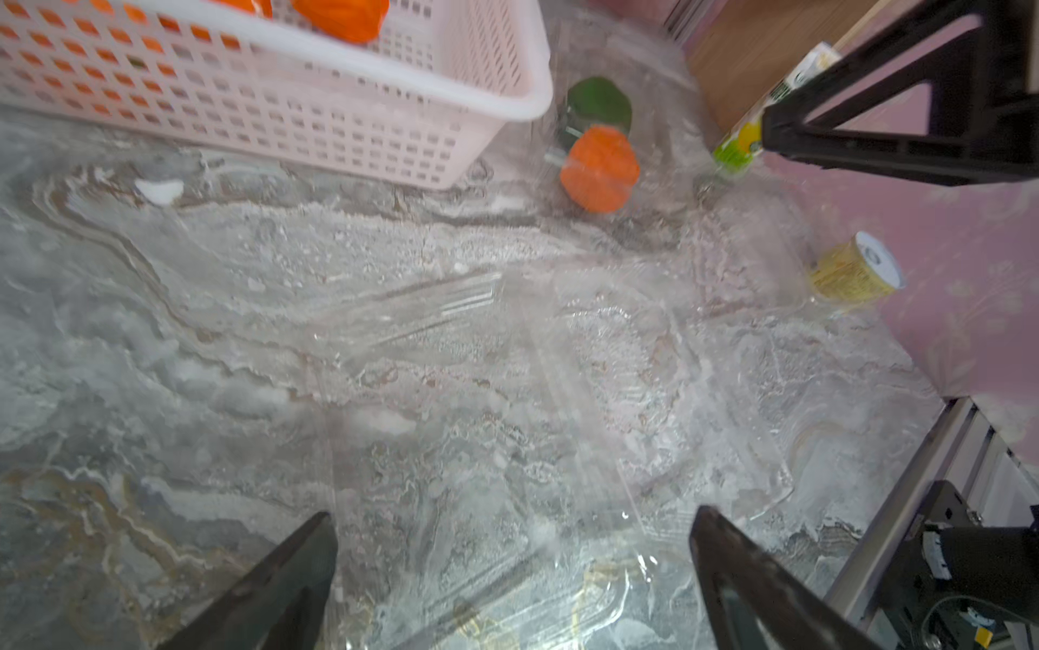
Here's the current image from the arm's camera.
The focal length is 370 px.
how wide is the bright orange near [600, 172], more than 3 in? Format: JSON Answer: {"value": false}
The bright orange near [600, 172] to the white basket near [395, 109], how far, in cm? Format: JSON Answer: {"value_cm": 17}
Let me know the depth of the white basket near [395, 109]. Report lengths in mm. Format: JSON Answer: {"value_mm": 196}
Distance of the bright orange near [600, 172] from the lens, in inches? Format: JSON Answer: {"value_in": 12}
